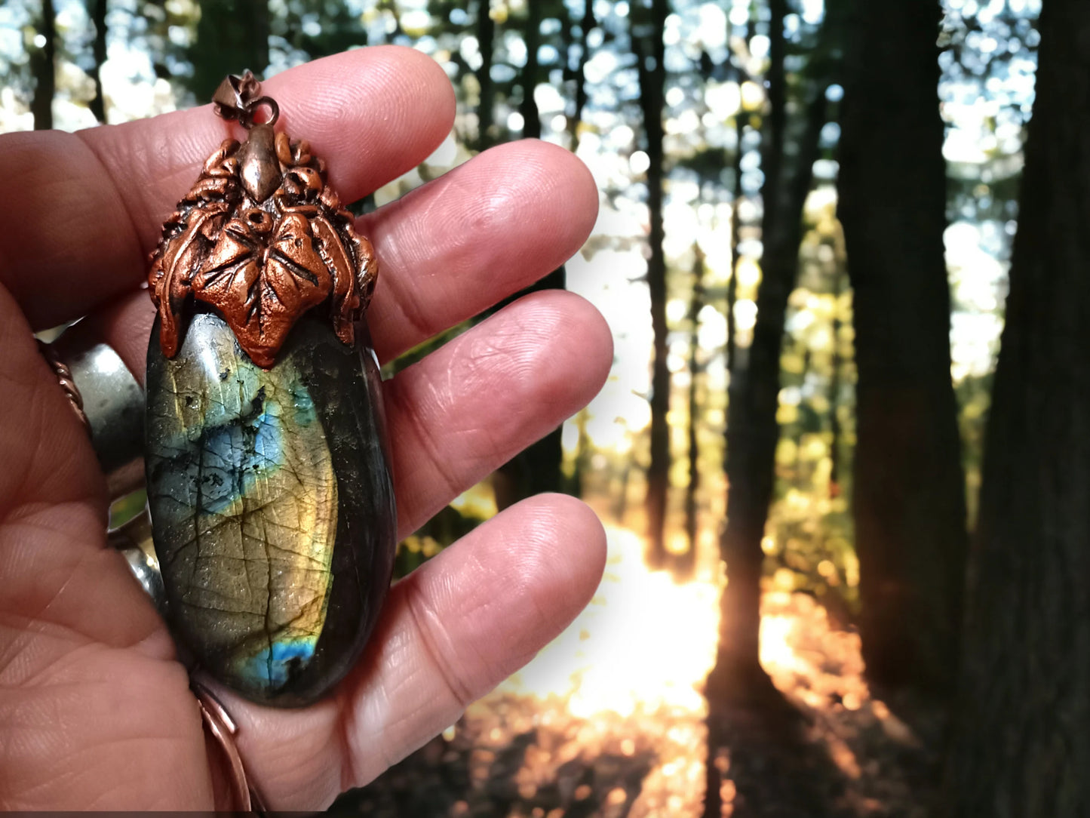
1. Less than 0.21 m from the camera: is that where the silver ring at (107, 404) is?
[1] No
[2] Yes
2
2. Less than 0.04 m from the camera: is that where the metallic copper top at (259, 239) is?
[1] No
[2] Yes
1
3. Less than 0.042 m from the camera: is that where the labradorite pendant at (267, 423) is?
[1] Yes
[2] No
2
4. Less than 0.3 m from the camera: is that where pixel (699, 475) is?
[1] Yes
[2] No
1
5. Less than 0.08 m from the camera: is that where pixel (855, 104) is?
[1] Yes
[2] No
2
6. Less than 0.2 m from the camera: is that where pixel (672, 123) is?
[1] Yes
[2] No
1
